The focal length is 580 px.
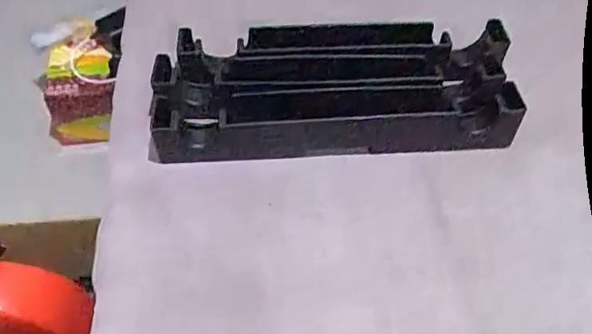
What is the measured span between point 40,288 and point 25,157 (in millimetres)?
868

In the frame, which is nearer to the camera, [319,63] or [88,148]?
[319,63]

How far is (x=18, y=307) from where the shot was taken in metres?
0.297

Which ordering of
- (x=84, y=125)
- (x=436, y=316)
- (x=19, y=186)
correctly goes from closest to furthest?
(x=436, y=316) → (x=84, y=125) → (x=19, y=186)

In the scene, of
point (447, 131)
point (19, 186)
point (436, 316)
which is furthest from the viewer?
point (19, 186)

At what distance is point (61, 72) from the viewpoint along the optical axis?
104.4 cm

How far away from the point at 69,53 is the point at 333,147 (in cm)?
83.2

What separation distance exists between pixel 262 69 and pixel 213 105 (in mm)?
34

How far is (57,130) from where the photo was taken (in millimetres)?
1030

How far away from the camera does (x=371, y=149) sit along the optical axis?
32.4 centimetres

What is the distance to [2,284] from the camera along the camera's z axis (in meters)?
0.299

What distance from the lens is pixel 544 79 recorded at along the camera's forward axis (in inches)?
18.88

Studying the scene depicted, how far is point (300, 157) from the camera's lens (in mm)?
322

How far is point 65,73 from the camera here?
1.031 meters

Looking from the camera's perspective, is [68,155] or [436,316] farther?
[68,155]

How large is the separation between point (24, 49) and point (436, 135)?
952mm

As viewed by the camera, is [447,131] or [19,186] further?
[19,186]

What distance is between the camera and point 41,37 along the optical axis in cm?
102.2

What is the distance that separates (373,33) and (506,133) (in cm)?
9.6

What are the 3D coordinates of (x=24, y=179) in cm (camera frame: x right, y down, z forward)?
(-52.2, 2.4, 110.9)

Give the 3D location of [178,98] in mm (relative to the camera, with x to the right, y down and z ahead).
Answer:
(-67, -39, 328)

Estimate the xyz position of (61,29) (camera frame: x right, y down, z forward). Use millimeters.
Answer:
(-408, -238, 1003)

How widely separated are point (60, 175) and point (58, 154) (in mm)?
54
